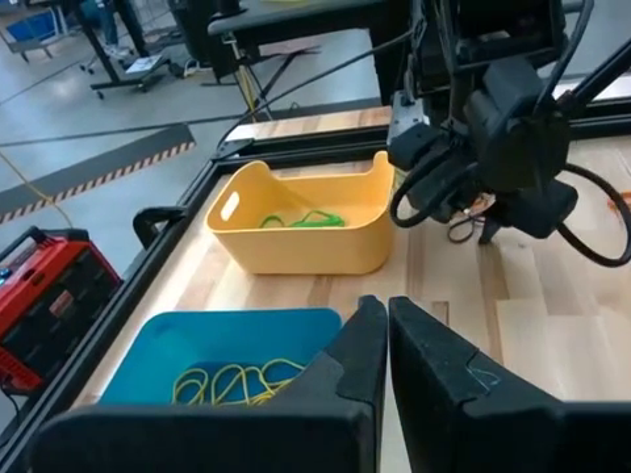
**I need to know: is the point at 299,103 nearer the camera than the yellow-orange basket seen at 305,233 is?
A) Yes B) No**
B)

